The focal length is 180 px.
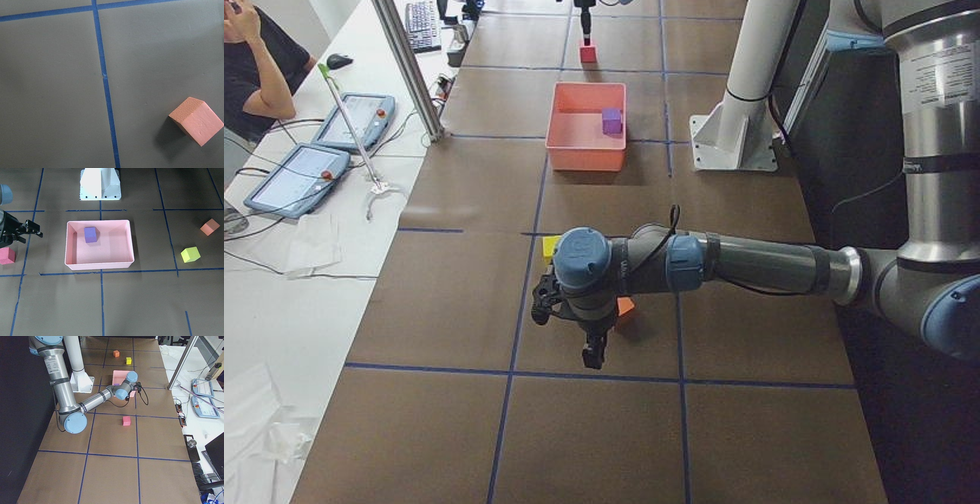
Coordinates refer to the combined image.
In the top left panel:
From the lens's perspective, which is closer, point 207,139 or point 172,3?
point 207,139

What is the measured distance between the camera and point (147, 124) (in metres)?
0.366

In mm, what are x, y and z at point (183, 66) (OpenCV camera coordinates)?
(147, -36, 362)

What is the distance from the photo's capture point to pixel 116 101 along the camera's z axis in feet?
1.177

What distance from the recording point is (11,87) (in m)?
0.344

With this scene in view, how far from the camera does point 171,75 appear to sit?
1.188 feet

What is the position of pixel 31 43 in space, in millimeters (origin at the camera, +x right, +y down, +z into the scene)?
(-153, -78, 341)

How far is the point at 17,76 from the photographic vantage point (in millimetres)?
343

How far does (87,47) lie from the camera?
348 millimetres

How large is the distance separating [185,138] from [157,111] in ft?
0.288

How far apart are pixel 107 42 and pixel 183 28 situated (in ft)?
0.509

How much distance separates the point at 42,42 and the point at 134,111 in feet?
0.738

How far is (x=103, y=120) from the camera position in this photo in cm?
35.9

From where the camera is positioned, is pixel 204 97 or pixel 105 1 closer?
pixel 105 1

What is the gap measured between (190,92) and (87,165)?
0.263 meters

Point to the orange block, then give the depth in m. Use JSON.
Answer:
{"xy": [197, 121], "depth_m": 0.311}

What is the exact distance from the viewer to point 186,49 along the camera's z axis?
0.360 m
